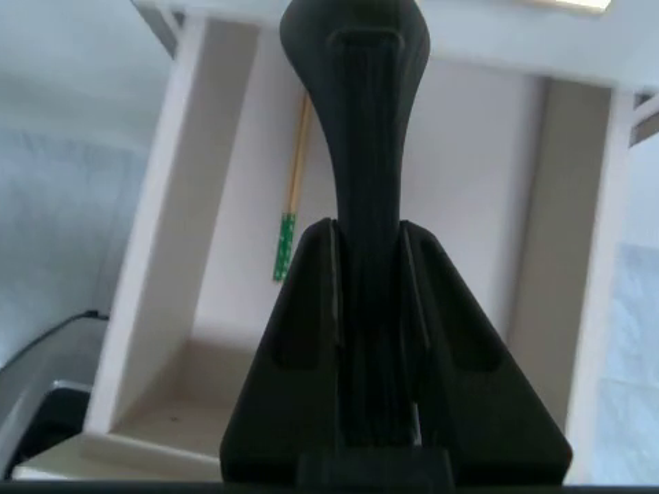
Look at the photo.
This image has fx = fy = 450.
(1) At what distance from the camera does pixel 216,354 appear? Tell me briefly.
Solution: 0.491 m.
(2) pixel 516,271 vs pixel 51,261, which is further away
Tell me briefly.
Solution: Pixel 51,261 sits farther back.
(3) Distance of pixel 254,107 from camera < 1 m? Reply YES or NO.
Solution: YES
(4) Tell me the distance from the viewpoint to pixel 304,184. Tell me briefly.
Solution: Pixel 304,184 sits about 0.498 m away.
